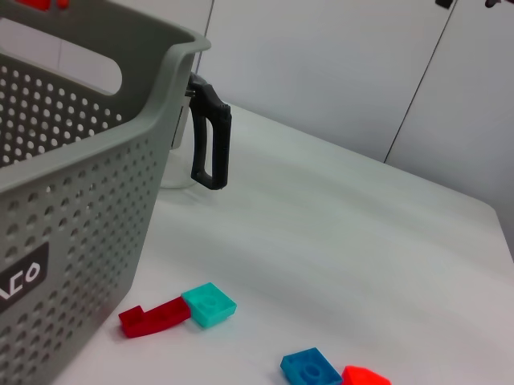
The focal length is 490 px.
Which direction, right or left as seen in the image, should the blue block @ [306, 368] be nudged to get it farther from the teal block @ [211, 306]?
right

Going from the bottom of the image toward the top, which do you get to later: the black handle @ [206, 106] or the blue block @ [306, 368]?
the black handle

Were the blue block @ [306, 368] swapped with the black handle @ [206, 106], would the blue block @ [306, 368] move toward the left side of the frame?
yes

